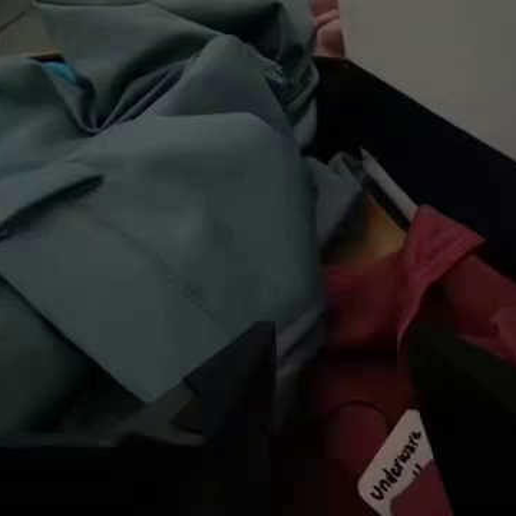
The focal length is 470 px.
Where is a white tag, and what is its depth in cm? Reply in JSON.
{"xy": [403, 456], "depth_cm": 17.8}
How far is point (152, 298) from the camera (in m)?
0.152
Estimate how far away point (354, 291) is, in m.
0.226
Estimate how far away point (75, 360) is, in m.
0.143
